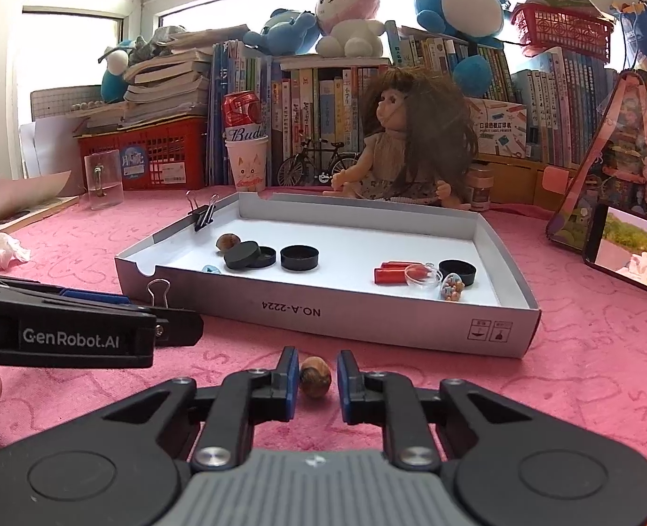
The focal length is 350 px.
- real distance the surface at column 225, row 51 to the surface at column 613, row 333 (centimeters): 72.1
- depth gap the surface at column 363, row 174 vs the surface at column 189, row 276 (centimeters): 31.5
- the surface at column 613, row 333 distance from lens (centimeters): 20.6
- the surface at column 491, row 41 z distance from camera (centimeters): 53.9
